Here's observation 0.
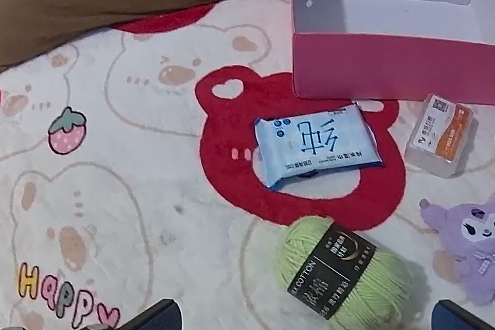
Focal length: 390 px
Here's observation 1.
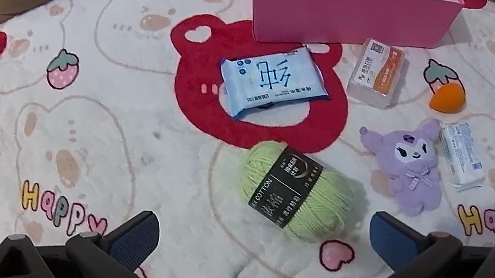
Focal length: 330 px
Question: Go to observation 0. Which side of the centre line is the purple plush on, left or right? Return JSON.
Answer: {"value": "right"}

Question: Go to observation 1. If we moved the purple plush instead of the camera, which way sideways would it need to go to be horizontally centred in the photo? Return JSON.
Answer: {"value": "left"}

